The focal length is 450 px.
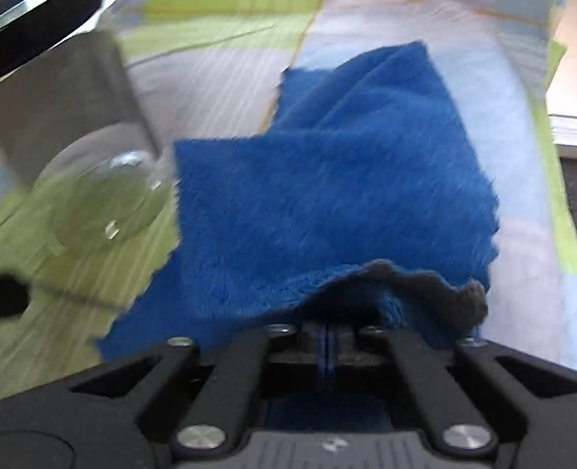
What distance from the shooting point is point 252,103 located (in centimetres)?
28.3

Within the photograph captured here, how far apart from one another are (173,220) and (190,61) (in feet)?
0.541

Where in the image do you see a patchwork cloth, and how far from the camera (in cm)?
(235, 10), 38.1 cm

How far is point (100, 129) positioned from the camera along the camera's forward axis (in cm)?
18.7

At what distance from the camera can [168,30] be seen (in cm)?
37.6

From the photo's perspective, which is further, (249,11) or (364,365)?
(249,11)

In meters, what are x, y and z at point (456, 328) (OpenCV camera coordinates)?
(0.051, 0.029, 0.130)

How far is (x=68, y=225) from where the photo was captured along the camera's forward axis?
0.780 ft

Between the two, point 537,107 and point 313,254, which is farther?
point 537,107

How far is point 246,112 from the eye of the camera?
276 mm

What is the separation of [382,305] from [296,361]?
38mm

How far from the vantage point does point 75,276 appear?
0.703ft

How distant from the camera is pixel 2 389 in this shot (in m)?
0.176

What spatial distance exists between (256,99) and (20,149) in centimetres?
15.7

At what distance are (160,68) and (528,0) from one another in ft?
0.965

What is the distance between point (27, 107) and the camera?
0.157 meters

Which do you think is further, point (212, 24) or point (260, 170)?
point (212, 24)

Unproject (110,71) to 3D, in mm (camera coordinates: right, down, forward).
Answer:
(-80, -70, 181)

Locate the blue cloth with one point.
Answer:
(338, 186)
